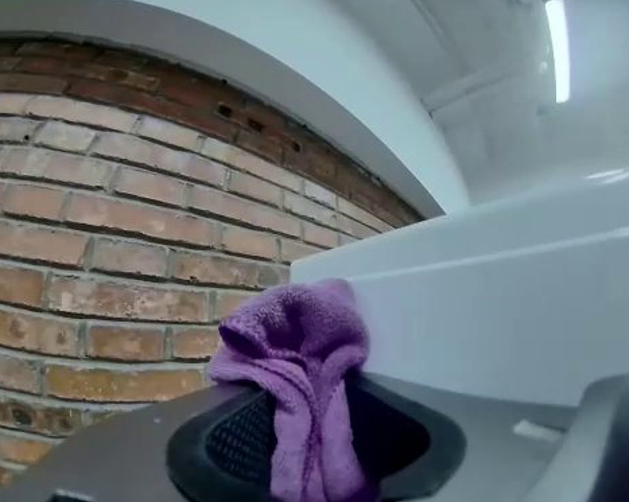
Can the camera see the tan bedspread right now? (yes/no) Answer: No.
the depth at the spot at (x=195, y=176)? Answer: The depth is 32.0 cm.
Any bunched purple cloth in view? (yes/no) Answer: Yes.
